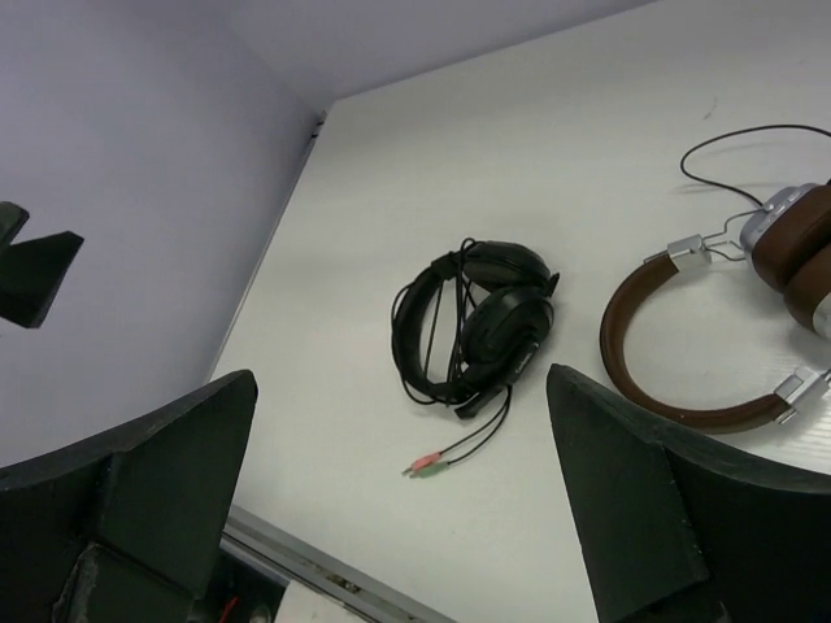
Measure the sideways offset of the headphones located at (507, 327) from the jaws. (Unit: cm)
Roughly 8.3 cm to the right for the headphones located at (507, 327).
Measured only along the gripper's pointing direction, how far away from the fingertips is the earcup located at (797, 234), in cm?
Estimated 17.6 cm.
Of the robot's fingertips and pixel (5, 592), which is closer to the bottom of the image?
Pixel (5, 592) is nearer the bottom of the image than the robot's fingertips.
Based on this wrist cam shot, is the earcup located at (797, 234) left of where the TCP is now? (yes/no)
no
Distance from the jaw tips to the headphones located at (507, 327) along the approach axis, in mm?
196 mm or so.
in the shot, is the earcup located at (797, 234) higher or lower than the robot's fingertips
In the shot, the earcup located at (797, 234) appears higher than the robot's fingertips.
